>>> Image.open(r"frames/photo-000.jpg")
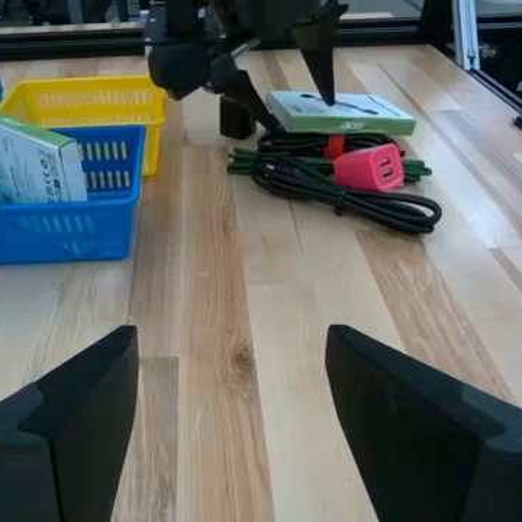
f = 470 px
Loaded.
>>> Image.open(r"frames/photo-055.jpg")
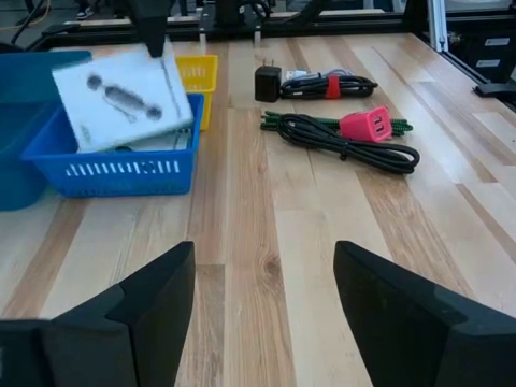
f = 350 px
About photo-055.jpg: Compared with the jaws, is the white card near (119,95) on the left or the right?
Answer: Left
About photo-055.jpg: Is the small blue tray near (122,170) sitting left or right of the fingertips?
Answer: Left
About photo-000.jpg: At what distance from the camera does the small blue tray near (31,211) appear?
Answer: 29.9 cm
